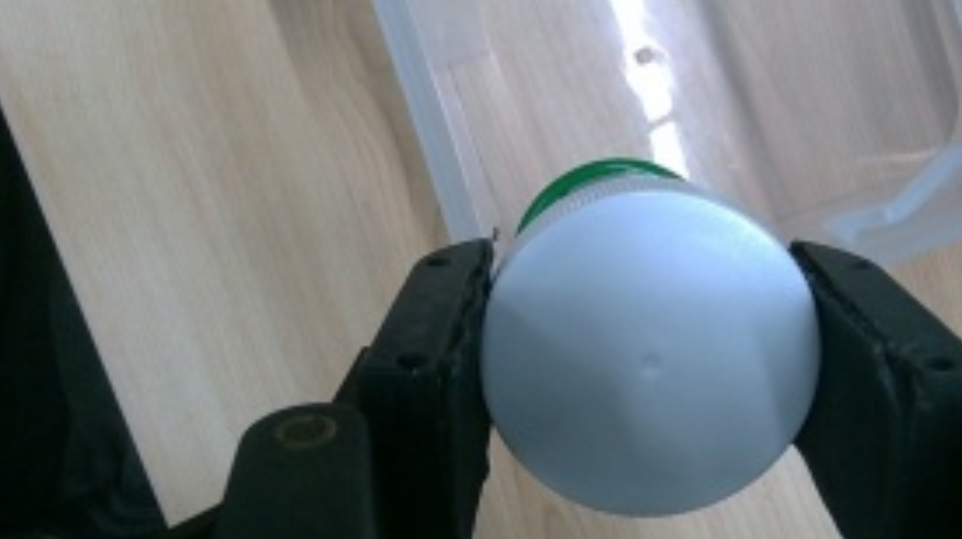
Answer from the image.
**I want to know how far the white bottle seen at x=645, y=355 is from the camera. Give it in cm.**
Around 8.7 cm.

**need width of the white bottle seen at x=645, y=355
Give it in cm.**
My estimate is 3.9 cm.

